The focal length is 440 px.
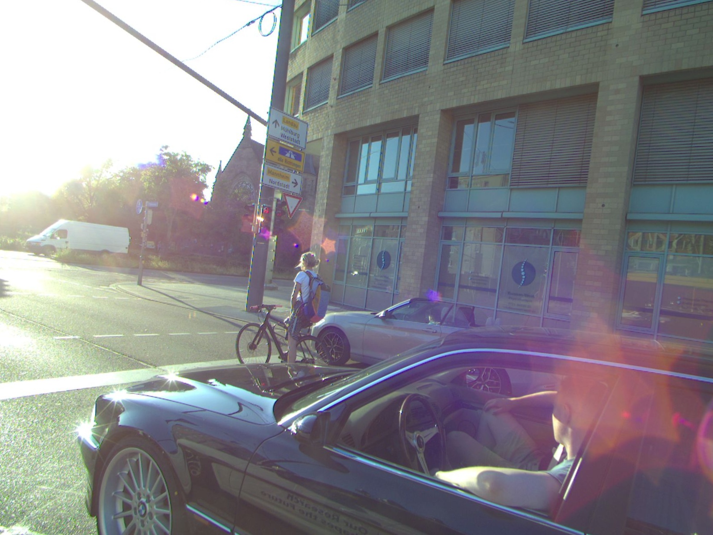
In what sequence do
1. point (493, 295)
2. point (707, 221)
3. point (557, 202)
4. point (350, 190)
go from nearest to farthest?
point (707, 221), point (557, 202), point (493, 295), point (350, 190)

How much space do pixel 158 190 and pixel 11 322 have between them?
4188 centimetres

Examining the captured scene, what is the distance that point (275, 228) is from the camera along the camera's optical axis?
23.3 m

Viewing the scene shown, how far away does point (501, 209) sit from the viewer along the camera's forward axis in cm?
1345

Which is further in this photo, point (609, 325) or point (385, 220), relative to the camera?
point (385, 220)

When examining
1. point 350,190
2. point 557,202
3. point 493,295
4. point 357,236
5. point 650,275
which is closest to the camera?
point 650,275

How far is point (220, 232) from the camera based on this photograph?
54715 mm

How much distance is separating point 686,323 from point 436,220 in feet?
23.9

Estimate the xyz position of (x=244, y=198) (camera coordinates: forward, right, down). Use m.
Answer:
(55.55, -13.99, -8.29)

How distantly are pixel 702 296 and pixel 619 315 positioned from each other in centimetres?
177

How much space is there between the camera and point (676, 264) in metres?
10.6

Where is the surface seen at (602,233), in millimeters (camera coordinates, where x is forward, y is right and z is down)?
(10897, 6120, -799)

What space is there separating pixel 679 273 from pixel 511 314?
417 cm

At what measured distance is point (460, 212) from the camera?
14286 mm

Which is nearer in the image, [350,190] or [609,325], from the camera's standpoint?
[609,325]

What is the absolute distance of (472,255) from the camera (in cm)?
1404

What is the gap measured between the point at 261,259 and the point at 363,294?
56946 mm

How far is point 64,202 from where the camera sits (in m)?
78.1

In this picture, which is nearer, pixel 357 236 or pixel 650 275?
pixel 650 275

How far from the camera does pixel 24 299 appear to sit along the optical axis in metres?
10.6

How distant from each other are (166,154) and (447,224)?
41.7 m

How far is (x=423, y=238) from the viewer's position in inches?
567

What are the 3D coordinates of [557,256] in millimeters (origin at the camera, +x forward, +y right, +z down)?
(12313, 5634, -302)
